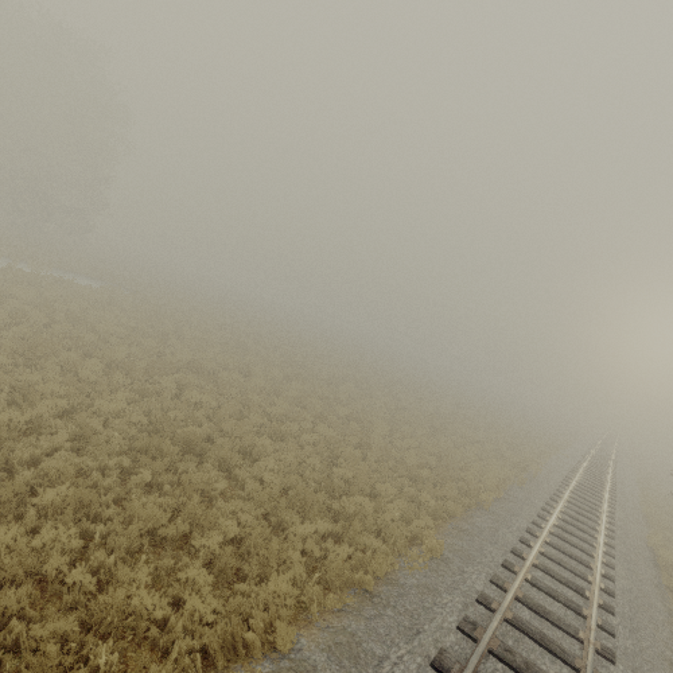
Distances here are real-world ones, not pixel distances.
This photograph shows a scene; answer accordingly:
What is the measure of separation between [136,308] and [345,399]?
523 inches

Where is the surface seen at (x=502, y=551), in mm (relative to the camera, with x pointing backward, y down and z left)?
(-10382, 5497, -4253)

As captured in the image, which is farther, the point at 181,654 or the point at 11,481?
the point at 11,481

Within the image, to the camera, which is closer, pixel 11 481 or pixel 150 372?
pixel 11 481

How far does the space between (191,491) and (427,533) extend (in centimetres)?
559

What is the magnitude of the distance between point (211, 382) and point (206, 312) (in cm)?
1912

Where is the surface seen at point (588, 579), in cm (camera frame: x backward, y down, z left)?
(-1034, 629, -653)

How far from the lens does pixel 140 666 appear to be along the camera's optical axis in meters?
5.18

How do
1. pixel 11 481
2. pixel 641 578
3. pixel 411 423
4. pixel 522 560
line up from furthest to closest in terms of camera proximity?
pixel 411 423 → pixel 641 578 → pixel 522 560 → pixel 11 481

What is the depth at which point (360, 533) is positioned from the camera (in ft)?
30.6

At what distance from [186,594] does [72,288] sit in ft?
74.8

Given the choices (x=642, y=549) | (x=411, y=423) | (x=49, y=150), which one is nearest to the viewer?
(x=642, y=549)

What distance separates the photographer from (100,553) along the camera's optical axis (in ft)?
20.6

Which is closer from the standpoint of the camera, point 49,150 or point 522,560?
point 522,560

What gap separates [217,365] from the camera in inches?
768

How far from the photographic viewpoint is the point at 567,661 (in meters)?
6.85

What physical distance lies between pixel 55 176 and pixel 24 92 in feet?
20.2

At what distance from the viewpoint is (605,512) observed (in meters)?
16.8

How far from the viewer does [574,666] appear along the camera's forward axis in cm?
677

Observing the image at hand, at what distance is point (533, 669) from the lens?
6.37m
